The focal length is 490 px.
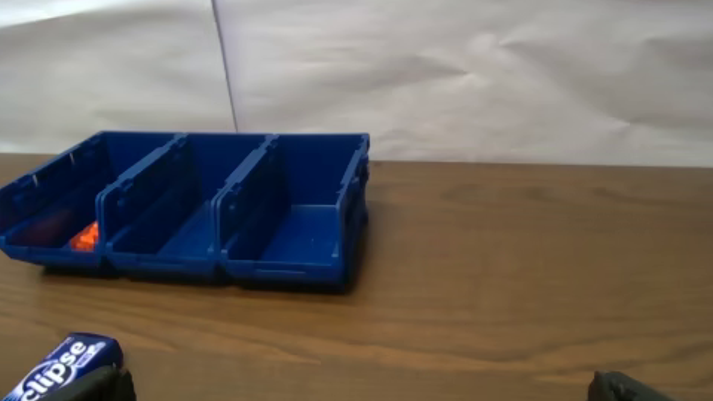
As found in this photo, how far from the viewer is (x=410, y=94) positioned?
568mm

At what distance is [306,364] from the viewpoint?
1.066 feet

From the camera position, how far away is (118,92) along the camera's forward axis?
0.637m

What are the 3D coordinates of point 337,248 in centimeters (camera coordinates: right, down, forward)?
(-1.3, 3.6, 35.9)

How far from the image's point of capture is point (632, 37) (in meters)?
0.500

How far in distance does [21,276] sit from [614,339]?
1.615 ft

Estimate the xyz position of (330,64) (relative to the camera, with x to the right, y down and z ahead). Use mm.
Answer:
(-30, -156, 570)

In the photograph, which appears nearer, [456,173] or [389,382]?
[389,382]

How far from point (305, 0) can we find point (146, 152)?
0.783 ft

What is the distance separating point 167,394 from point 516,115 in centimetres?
45.1

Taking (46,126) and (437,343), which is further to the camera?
(46,126)

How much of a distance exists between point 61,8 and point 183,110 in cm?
18.0

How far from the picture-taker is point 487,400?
0.291m

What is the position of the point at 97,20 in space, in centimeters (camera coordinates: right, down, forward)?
(-31.1, -21.6, 59.7)

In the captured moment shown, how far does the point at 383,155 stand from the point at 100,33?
376mm

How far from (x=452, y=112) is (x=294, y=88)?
0.620 feet

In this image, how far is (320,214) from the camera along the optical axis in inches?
19.66

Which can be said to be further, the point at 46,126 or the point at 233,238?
the point at 46,126

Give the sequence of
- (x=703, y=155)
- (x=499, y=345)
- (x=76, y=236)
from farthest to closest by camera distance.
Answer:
1. (x=703, y=155)
2. (x=76, y=236)
3. (x=499, y=345)

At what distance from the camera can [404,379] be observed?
309 millimetres

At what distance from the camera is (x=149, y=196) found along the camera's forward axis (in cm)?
44.2

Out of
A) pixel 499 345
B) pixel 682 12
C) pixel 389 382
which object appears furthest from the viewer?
pixel 682 12

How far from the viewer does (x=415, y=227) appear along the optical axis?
47.4 centimetres
